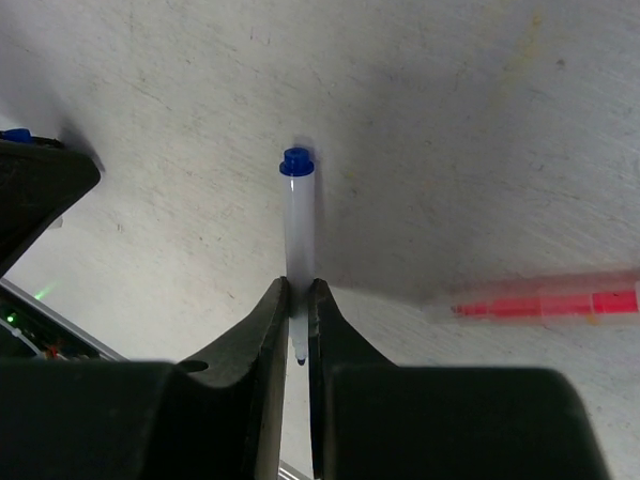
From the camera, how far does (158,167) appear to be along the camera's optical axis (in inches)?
6.19

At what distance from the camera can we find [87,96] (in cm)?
15.1

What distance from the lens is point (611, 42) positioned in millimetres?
71

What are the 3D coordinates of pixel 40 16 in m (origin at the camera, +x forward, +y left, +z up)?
(0.135, 0.091, 0.073)

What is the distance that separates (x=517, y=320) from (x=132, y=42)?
0.14 m

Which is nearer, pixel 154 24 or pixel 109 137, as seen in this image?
pixel 154 24

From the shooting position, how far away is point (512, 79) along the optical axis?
82 mm

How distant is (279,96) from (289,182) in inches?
0.91

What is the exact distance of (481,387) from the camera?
0.109ft

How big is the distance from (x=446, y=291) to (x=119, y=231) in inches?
6.40

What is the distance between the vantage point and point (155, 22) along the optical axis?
0.376 ft

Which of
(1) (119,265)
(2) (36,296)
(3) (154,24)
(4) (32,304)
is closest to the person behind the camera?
(3) (154,24)

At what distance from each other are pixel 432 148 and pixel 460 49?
2.3 cm

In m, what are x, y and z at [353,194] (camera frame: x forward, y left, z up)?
(0.121, -0.010, 0.013)

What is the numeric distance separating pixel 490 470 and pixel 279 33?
0.322ft

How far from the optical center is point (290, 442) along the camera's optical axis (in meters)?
0.30

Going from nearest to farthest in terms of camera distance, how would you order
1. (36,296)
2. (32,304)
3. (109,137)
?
(109,137) → (36,296) → (32,304)

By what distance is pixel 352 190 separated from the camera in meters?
0.12

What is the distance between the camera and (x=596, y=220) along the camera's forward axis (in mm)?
92

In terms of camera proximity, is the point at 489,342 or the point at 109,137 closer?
the point at 489,342

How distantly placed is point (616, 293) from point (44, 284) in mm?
387

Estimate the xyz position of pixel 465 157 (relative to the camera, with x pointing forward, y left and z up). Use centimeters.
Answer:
(9.7, -3.4, 1.9)

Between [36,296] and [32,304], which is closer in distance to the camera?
[36,296]
